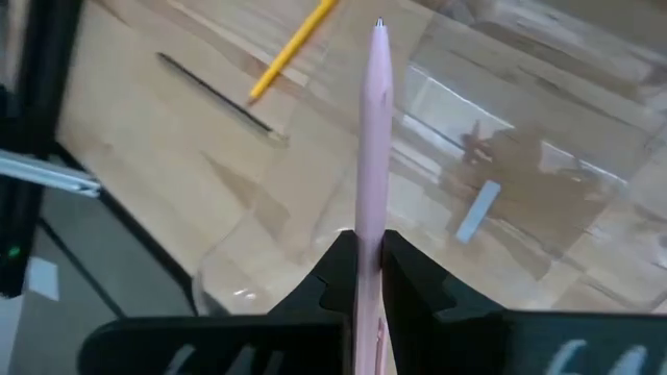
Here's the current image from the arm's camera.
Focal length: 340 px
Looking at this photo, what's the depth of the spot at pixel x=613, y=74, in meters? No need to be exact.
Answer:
I'd say 0.19 meters.
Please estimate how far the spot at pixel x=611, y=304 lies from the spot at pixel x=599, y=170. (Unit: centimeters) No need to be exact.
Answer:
Roughly 8 centimeters.
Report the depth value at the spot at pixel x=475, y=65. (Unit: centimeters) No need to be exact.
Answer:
The depth is 21 centimeters.
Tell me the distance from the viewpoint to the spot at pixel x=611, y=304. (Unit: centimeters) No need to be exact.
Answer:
Approximately 20 centimeters.
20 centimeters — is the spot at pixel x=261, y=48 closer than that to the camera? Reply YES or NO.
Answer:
NO.
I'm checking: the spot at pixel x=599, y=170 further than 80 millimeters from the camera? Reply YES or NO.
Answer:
YES.
